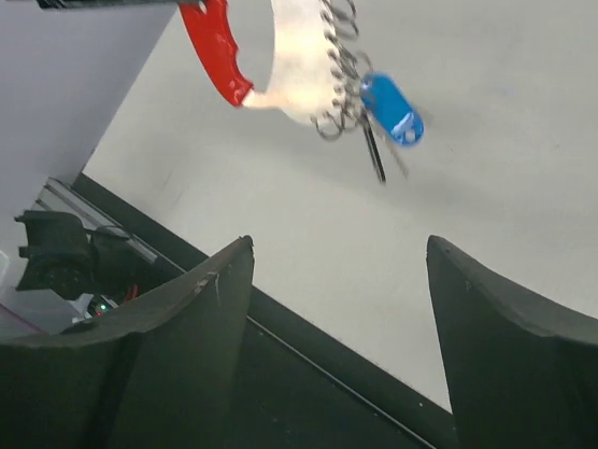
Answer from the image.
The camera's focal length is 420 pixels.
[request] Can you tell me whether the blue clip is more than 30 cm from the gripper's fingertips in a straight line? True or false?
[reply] False.
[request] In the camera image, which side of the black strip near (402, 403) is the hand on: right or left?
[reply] Left.
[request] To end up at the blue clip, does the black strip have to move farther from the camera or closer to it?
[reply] Closer.
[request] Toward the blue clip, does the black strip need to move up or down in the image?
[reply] Up.
